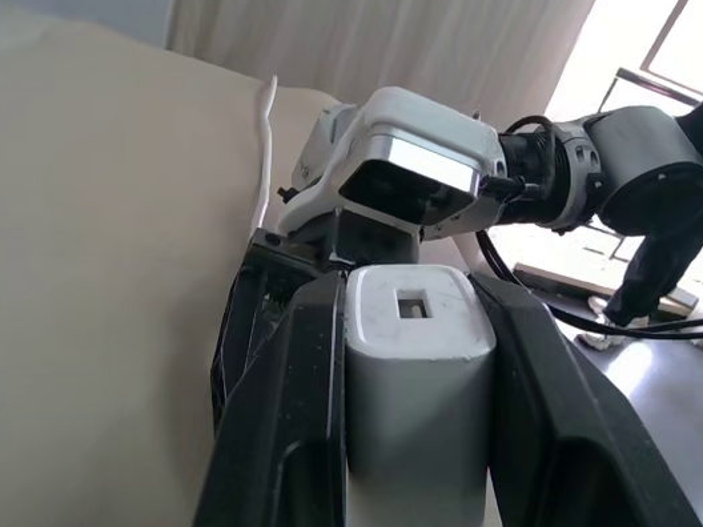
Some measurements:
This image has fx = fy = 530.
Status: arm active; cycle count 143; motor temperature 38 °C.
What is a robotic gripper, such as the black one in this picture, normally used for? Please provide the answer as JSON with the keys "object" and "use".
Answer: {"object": "robotic gripper", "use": "grasping and holding objects"}
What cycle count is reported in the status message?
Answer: 143 cycles
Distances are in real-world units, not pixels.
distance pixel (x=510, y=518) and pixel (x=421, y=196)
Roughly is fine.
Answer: 0.12 m
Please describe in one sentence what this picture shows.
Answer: A black gripper holds a white, rounded block-shaped object with a small rectangular opening, with a white and black robotic arm behind it, a beige surface to the left, and part of a person near bright windows to the right.
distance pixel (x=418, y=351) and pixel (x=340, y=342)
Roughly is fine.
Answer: 0.01 m
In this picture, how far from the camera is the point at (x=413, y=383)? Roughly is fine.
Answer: 0.07 m
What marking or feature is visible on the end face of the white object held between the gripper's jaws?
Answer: A small rectangular opening
